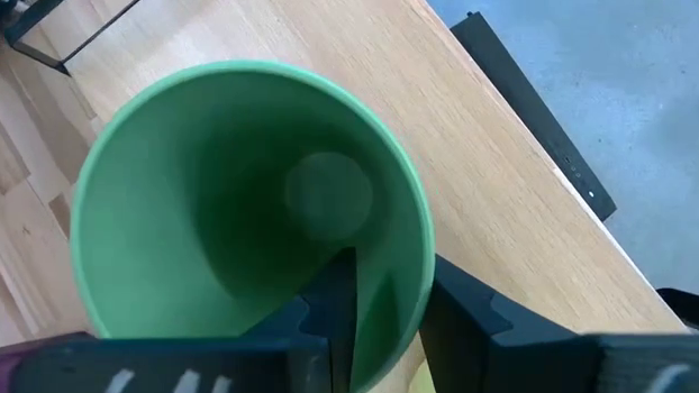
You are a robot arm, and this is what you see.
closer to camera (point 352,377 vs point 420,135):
point 352,377
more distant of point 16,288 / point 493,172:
point 16,288
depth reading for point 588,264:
7.6 inches
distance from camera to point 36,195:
16.4 inches
